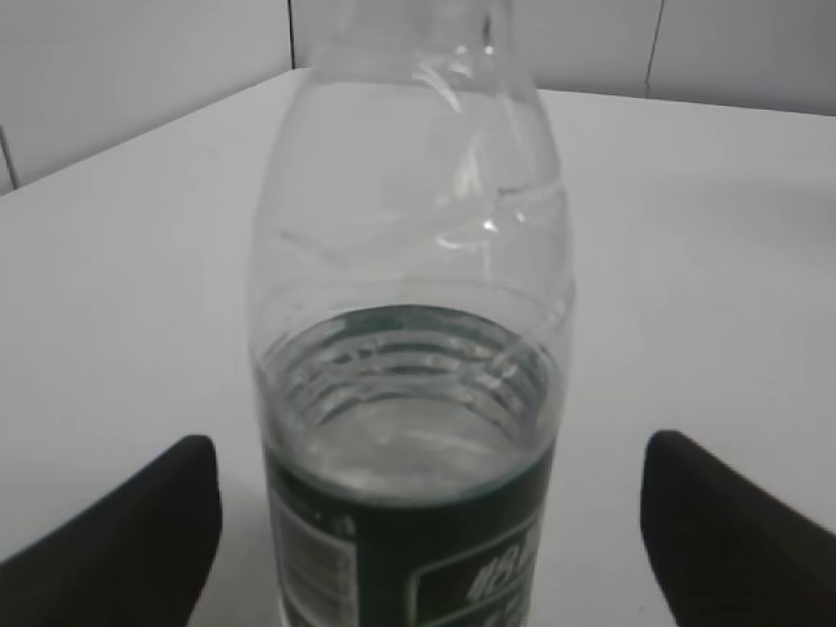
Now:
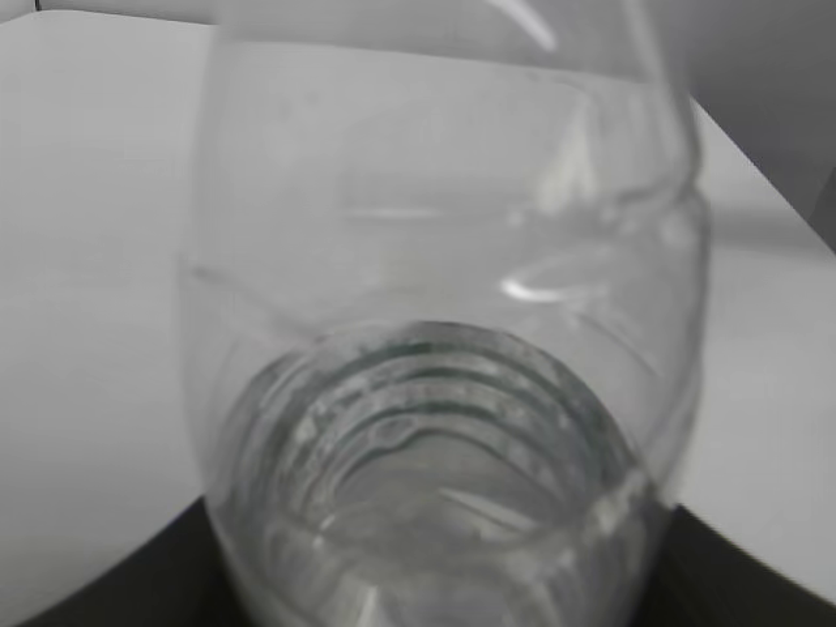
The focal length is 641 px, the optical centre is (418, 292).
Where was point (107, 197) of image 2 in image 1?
[376, 209]
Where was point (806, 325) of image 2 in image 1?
out of view
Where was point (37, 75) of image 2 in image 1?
[307, 120]
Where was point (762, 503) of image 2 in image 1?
out of view
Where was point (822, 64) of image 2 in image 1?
out of view
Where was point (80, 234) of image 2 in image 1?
[363, 233]
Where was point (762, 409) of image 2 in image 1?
out of view
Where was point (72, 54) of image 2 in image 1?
[329, 105]
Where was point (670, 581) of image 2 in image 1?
on the gripper
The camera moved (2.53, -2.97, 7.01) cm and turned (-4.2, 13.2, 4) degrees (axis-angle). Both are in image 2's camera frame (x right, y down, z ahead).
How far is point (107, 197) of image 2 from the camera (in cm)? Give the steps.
In image 1: (376, 209)
Lens distortion: small
With the camera's turn undone = (376, 209) rotated by (4.2, -13.2, -4) degrees = (213, 164)
Shift in x = 213 - 107 = 106 px
Pixels from centre = 213 - 418 = -205 px
Depth = (focal length * move right - pixels from centre * move ahead) / shift = (641 * 2.53 - (-205) * 7.01) / 106 = (1621.73 - (-1437.05)) / 106 = 3058.78 / 106 = 28.9 cm
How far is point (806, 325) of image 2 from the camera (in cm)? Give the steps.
In image 1: out of view, so can't triangulate
Depth: about 25.3 cm
